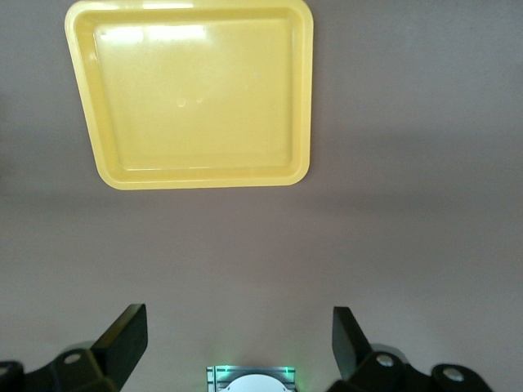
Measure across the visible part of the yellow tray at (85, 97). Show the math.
Actual size ≈ 33.4 cm
Edges: (80, 95), (311, 95)
Apparent size = 311 - 80 = 231 px
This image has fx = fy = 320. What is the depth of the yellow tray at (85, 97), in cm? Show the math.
Distance = focal length · actual size / apparent size = 320 · 33.4 / 231 = 46.3 cm
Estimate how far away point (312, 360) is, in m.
0.69
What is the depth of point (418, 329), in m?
0.66
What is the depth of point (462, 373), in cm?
9.5
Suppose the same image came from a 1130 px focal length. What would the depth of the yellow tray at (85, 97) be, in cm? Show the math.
Distance = focal length · actual size / apparent size = 1130 · 33.4 / 231 = 163.4 cm
